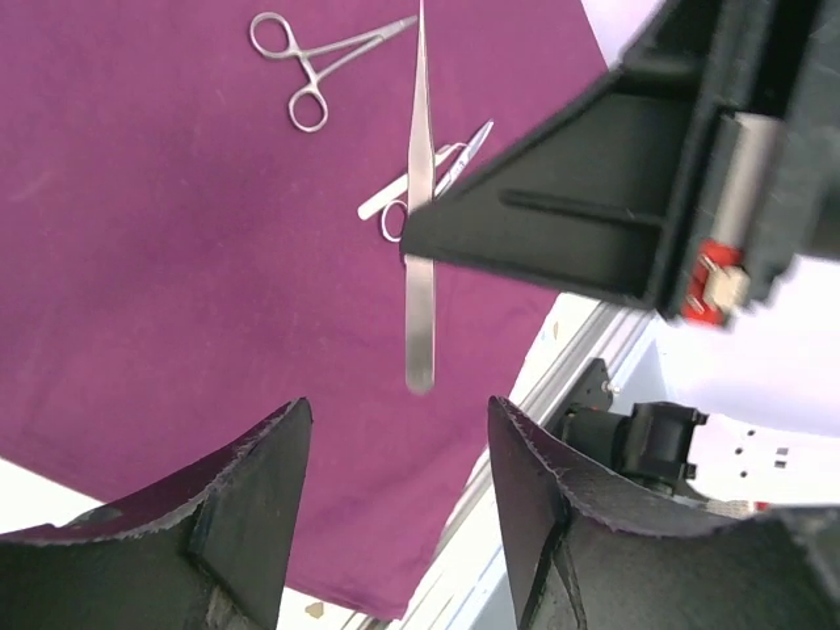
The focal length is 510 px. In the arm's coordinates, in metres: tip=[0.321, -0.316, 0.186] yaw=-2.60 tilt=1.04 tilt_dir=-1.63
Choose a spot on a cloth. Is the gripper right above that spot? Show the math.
Cloth: at (197, 281)
Where the gripper would land: (185, 352)
Error right in the picture ~ 0.007 m
Error up in the picture ~ 0.038 m
Picture right, in the arm's axes = (cos(yaw), sin(yaw)) = (cos(-2.60), sin(-2.60)) = (-0.857, -0.516)
Picture up, in the arm's axes = (-sin(yaw), cos(yaw)) = (0.516, -0.857)
Move = error right * picture right + error up * picture up = 0.007 * (-0.857, -0.516) + 0.038 * (0.516, -0.857) = (0.014, -0.036) m
Target = tip + move = (0.321, -0.316) + (0.014, -0.036) = (0.335, -0.352) m
Length of the move = sqrt(0.014**2 + (-0.036)**2) = 0.039 m
Lined up (within 0.02 m)? 0.039 >= 0.02, so no
